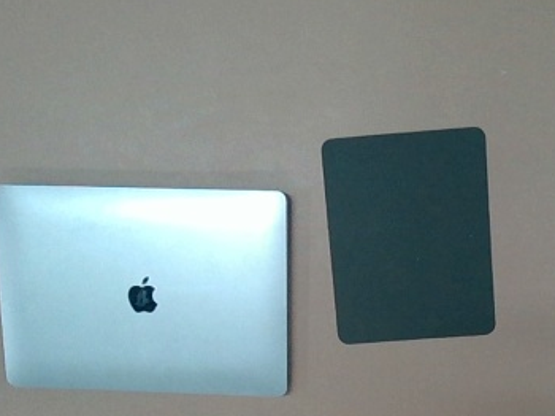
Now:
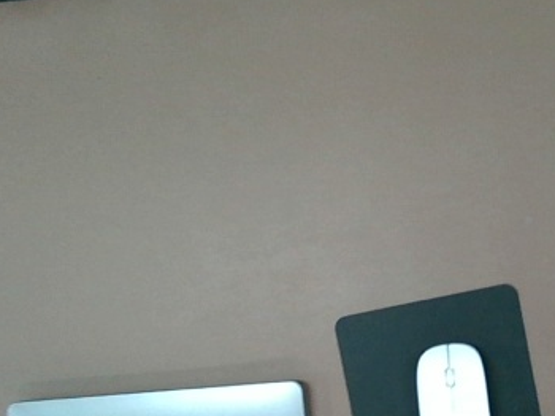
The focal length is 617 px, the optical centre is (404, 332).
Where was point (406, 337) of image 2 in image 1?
[385, 165]
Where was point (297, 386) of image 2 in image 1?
[281, 197]
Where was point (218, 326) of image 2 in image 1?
[211, 134]
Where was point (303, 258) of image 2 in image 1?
[299, 80]
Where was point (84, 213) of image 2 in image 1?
[84, 5]
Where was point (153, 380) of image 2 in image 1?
[142, 178]
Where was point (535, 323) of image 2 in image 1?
[496, 165]
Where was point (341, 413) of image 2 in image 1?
[318, 227]
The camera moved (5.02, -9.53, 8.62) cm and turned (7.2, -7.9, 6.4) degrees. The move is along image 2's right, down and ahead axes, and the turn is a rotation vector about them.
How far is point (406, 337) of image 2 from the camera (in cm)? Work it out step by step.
In image 1: (385, 165)
Lens distortion: small
With the camera's turn undone = (385, 165) rotated by (-7.2, 7.9, -6.4) degrees = (456, 244)
Parallax in y = 244 - 337 = -93 px
Pixels from centre = 244 - 332 = -88 px
Depth = (focal length × move down - pixels from centre × move ahead) / parallax = (617 × (-9.53) - (-88) × 8.62) / (-93) = (-5880.01 - (-758.56)) / (-93) = -5121.45 / (-93) = 55.1 cm
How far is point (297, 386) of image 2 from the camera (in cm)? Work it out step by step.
In image 1: (281, 197)
Lens distortion: small
With the camera's turn undone = (281, 197) rotated by (-7.2, 7.9, -6.4) degrees = (360, 287)
Parallax in y = 287 - 386 = -99 px
Pixels from centre = 287 - 332 = -45 px
Depth = (focal length × move down - pixels from centre × move ahead) / parallax = (617 × (-9.53) - (-45) × 8.62) / (-99) = (-5880.01 - (-387.9)) / (-99) = -5492.11 / (-99) = 55.5 cm
